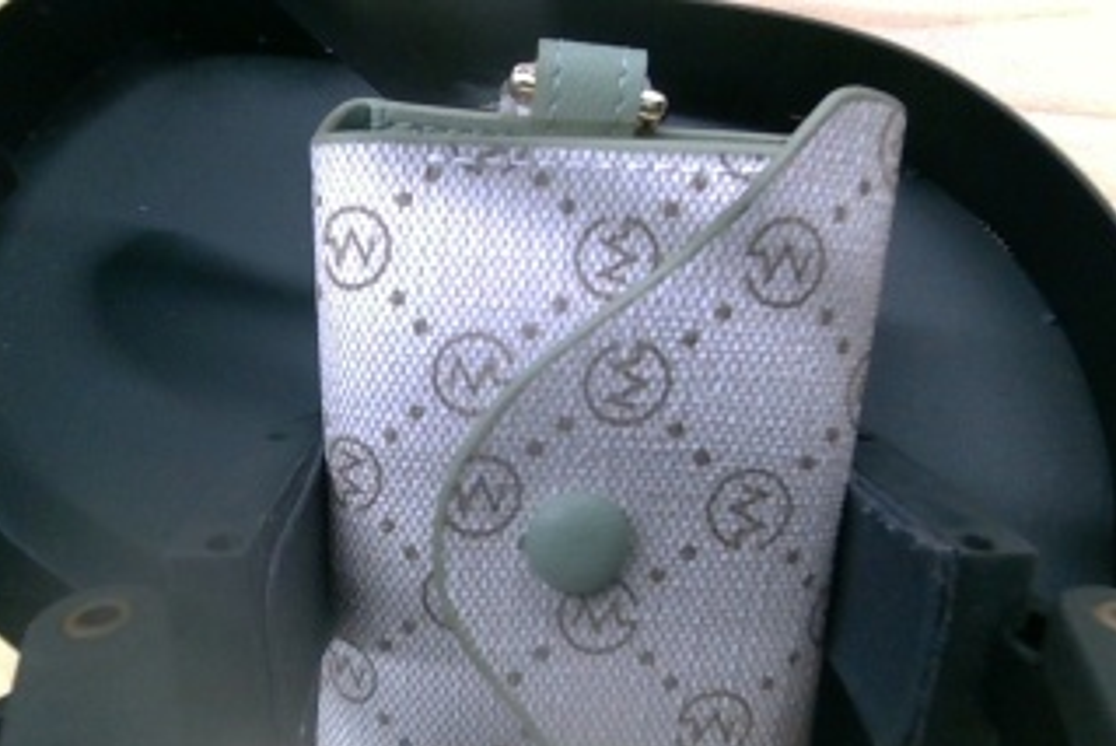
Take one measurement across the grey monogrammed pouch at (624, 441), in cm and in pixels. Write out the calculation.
Real size ≈ 5.5 cm
Opposite edges: (327, 441), (851, 441)
Apparent size = 851 - 327 = 524 px
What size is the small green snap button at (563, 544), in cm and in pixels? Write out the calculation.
Real size ≈ 1.1 cm
Opposite edges: (523, 544), (631, 544)
Apparent size = 631 - 523 = 108 px
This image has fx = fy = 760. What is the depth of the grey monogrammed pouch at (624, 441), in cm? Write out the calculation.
Depth = focal length × real size / apparent size = 760 × 5.5 / 524 = 8.0 cm
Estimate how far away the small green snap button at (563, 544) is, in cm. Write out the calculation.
Depth = focal length × real size / apparent size = 760 × 1.1 / 108 = 7.7 cm
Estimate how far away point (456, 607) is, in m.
0.080
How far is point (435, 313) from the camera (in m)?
0.075
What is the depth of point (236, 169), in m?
0.191
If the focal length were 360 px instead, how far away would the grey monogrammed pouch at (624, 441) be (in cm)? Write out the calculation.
Depth = focal length × real size / apparent size = 360 × 5.5 / 524 = 3.8 cm
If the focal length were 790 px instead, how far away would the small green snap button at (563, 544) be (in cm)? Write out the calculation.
Depth = focal length × real size / apparent size = 790 × 1.1 / 108 = 8.0 cm
